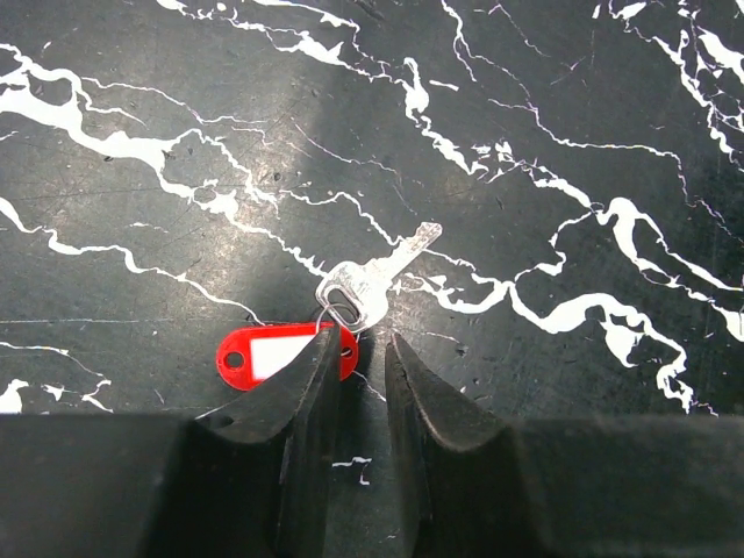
(1) how far is the hand from the red tag at <251, 353> at the finger tips
a: 0.012 meters b: 0.037 meters c: 0.021 meters d: 0.006 meters
Solution: b
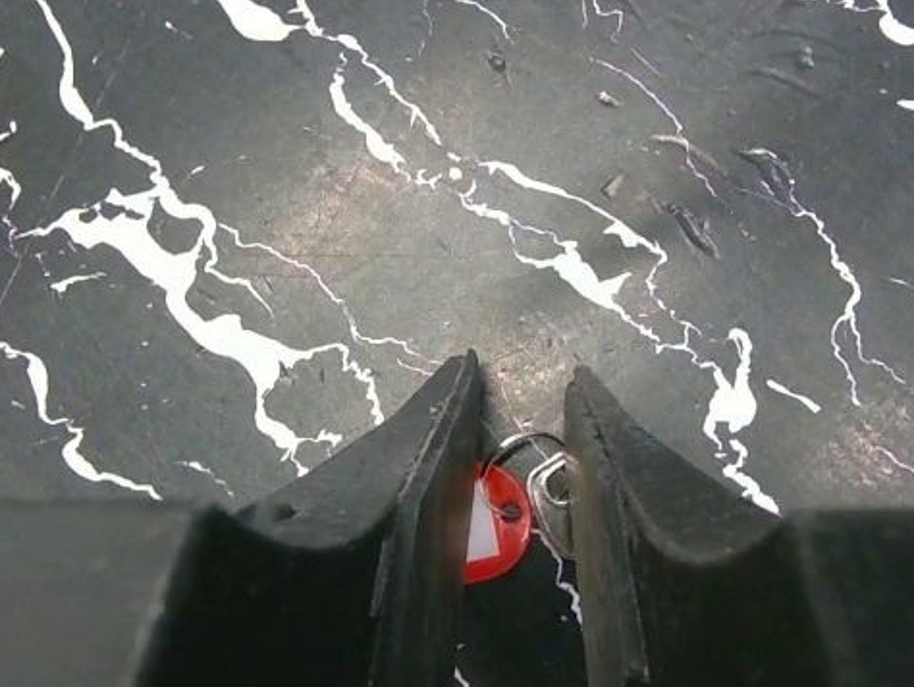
(2) how far is the hand from the red tag at <500, 531> at the finger tips
a: 0.007 meters b: 0.014 meters c: 0.063 meters d: 0.030 meters
Solution: d
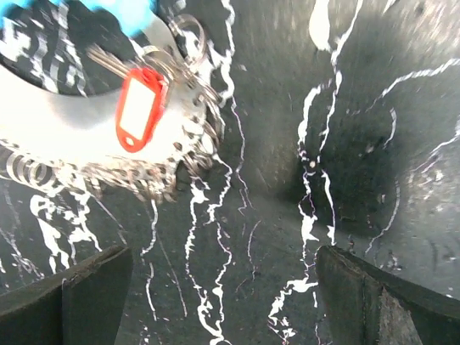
(3) how far is the hand from the white label at <141, 97> at the finger tips
a: 0.144 meters b: 0.089 meters
Solution: b
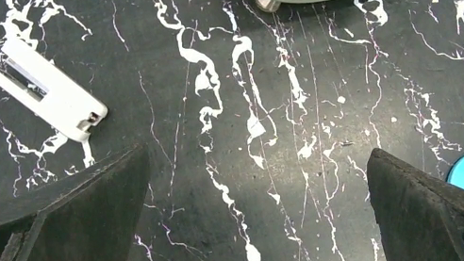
(4) how far is the hand from the small white clip at <62, 104> at the finger tips
a: 0.132 meters b: 0.216 meters
Solution: b
